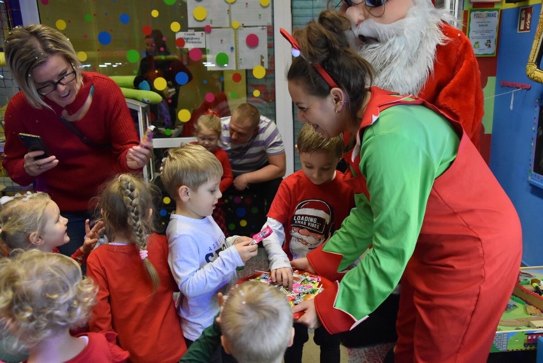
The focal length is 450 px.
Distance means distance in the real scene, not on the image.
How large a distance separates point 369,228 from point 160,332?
2.61 ft

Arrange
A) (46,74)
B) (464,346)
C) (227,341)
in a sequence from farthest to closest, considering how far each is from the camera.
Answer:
(46,74)
(464,346)
(227,341)

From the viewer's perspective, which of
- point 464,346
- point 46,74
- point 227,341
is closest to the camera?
point 227,341

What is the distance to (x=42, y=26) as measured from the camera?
173 cm

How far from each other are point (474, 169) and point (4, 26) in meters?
3.36

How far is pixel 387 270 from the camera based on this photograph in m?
1.17

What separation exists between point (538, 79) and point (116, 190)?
2250mm

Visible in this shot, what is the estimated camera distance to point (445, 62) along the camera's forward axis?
1.67m

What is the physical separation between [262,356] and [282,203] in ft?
3.25

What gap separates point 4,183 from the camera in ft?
10.4

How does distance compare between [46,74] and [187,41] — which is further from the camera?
[187,41]

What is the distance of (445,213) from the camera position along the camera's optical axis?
1221 mm

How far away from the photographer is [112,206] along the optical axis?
1.45 meters

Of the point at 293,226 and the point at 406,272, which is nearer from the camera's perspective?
the point at 406,272

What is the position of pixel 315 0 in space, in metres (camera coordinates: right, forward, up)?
(0.33, 3.35, 1.36)

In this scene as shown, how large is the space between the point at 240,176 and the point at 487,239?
2.00 meters

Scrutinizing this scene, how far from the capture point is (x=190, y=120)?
341 centimetres

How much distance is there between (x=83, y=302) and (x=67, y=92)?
37.6 inches

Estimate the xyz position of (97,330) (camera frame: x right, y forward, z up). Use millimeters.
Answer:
(-552, 1409, -473)

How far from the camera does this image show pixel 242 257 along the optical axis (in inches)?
58.5

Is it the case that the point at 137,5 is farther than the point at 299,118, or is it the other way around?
the point at 137,5

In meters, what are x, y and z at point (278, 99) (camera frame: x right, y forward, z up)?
(0.06, 3.45, 0.64)

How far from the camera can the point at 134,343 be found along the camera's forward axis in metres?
1.45
